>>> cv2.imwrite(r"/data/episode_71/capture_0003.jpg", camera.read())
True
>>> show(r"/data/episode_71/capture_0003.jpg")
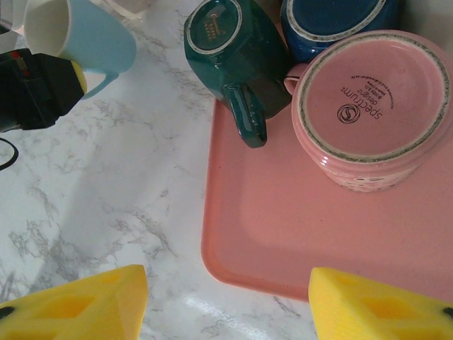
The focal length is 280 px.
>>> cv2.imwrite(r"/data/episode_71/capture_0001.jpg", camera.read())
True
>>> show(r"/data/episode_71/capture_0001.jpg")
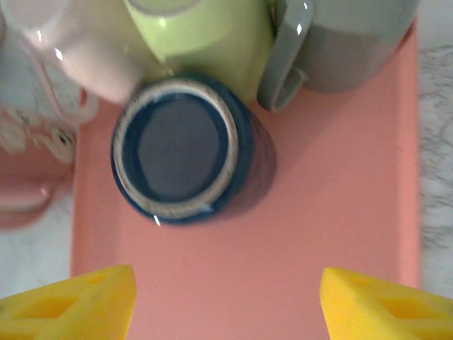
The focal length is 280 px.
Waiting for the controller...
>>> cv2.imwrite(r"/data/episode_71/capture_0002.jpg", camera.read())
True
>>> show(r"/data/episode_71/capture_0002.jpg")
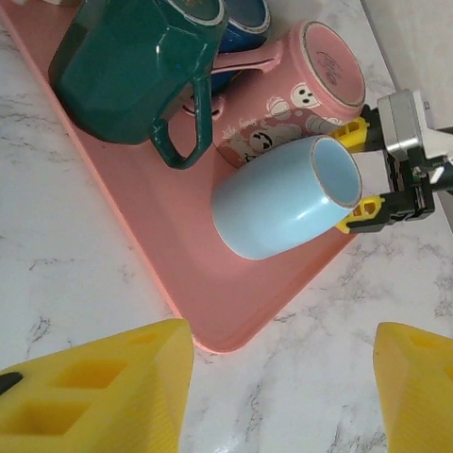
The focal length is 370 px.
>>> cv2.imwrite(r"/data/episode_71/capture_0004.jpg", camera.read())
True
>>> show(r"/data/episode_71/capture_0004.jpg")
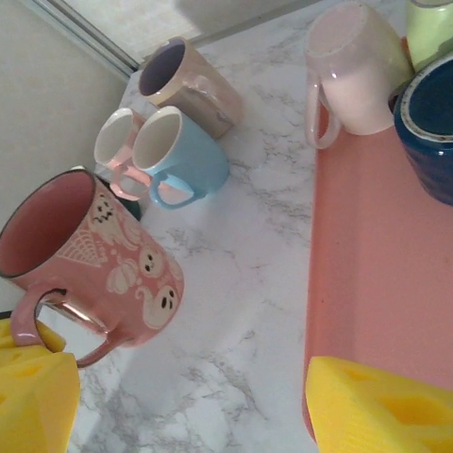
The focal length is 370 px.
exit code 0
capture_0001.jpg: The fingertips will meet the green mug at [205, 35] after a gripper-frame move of 12 mm to the left, 76 mm up and 85 mm forward.
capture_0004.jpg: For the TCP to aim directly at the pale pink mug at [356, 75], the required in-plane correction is 133 mm to the right and 60 mm up.
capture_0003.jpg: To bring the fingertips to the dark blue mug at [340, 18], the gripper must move 78 mm to the right, 90 mm up and 155 mm forward.
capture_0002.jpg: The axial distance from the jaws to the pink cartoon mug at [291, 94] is 208 mm.
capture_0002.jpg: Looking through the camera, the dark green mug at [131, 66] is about 207 mm away.
